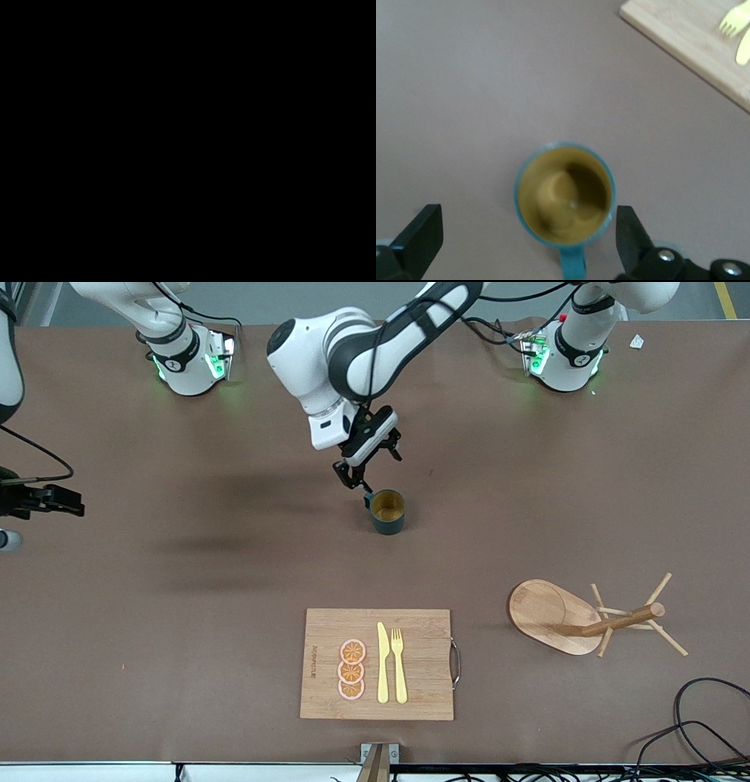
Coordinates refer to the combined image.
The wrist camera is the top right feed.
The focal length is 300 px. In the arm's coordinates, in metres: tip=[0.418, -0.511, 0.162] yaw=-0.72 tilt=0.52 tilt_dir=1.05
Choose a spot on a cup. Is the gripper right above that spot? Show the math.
Cup: pixel (564, 195)
Spot straight below the gripper: (557, 232)
Offset right in the image ≈ 0.010 m
Offset up in the image ≈ 0.038 m
Image right, in the arm's axes = (cos(yaw), sin(yaw)) = (cos(-0.72), sin(-0.72)) = (0.752, -0.659)
Image up, in the arm's axes = (-sin(yaw), cos(yaw)) = (0.659, 0.752)
Move = offset right × image right + offset up × image up = 0.010 × (0.752, -0.659) + 0.038 × (0.659, 0.752) = (0.033, 0.022) m
Goal = tip + move = (0.418, -0.511) + (0.033, 0.022) = (0.451, -0.489) m
Distance to move = √(0.033² + 0.022²) = 0.040 m
Lined up (within 0.02 m)? 0.040 ≥ 0.02, so no
